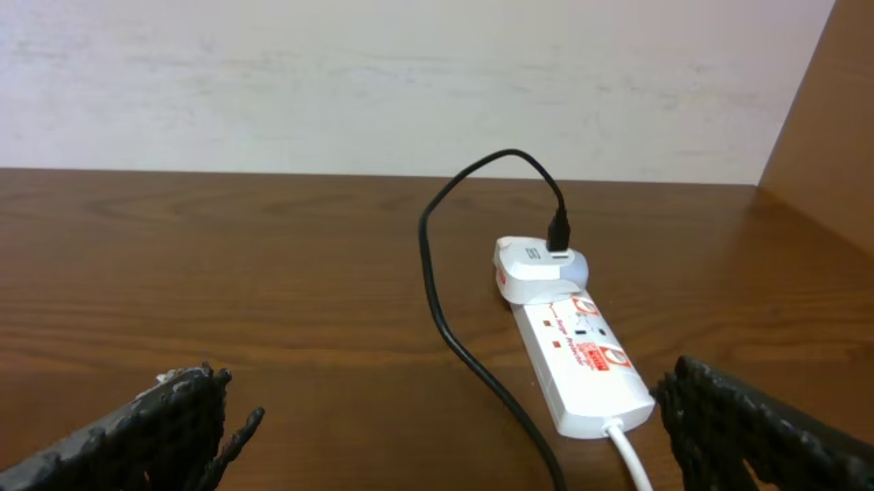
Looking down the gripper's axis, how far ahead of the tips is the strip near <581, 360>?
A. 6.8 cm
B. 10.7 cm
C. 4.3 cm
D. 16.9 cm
D. 16.9 cm
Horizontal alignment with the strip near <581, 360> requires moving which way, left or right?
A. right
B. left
A. right
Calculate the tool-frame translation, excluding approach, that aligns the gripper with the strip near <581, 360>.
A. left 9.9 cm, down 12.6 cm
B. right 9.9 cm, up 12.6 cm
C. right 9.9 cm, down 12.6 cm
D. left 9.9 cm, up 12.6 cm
C. right 9.9 cm, down 12.6 cm
